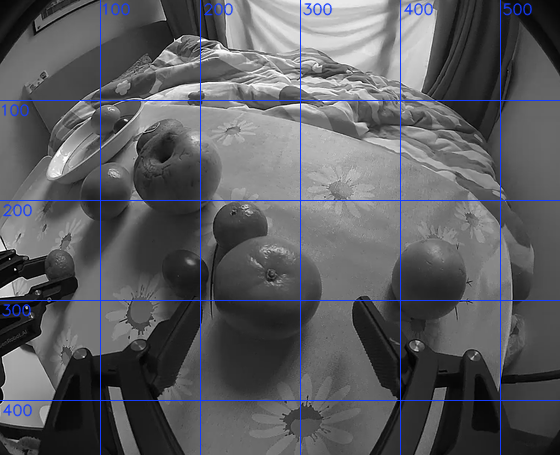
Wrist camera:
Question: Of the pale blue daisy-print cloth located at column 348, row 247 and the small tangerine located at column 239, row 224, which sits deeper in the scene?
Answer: pale blue daisy-print cloth

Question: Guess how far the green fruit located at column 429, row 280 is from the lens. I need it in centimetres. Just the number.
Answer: 11

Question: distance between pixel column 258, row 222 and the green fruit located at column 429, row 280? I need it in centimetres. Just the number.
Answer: 11

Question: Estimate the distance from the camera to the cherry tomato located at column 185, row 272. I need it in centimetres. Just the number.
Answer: 13

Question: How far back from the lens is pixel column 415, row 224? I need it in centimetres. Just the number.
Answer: 17

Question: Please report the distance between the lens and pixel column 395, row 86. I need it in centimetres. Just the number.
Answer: 80

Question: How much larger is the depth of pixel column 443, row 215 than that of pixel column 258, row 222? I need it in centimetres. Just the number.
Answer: 3

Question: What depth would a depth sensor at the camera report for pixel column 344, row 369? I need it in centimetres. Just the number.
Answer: 11

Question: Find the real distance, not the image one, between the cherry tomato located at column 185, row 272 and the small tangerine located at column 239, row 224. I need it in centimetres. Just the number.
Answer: 5

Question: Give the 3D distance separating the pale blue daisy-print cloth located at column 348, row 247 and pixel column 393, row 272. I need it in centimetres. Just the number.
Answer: 4

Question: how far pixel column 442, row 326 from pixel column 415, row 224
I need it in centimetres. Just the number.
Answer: 9

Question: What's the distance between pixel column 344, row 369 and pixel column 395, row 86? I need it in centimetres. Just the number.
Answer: 114

